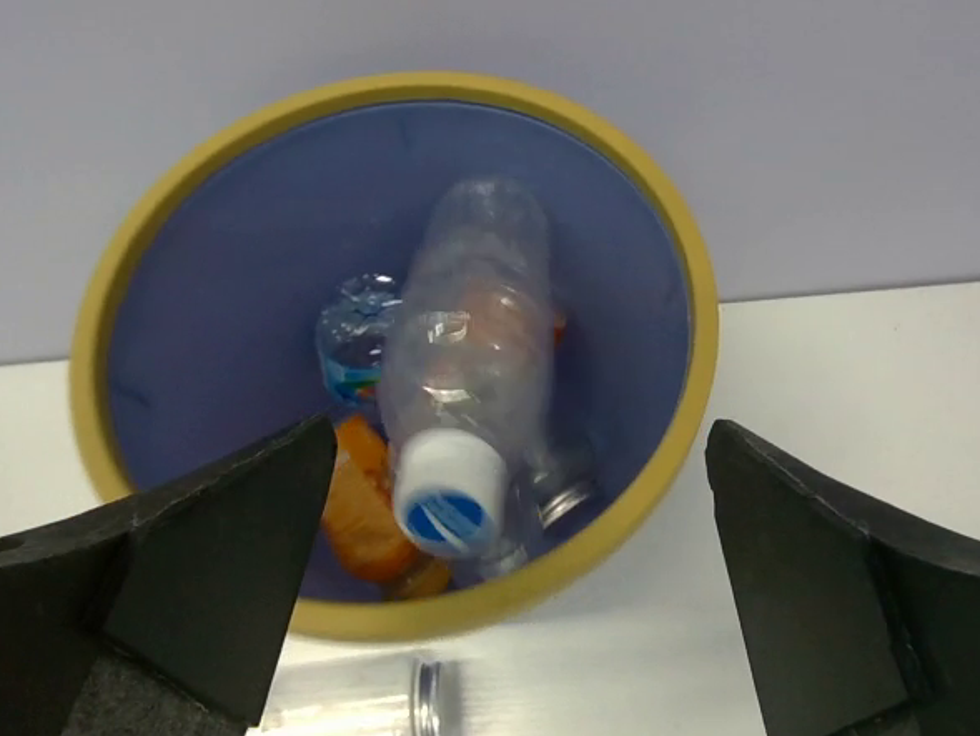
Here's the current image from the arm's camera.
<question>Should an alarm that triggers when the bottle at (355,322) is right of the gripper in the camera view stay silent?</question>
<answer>yes</answer>
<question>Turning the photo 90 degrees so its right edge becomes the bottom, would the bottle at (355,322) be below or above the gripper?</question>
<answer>above</answer>
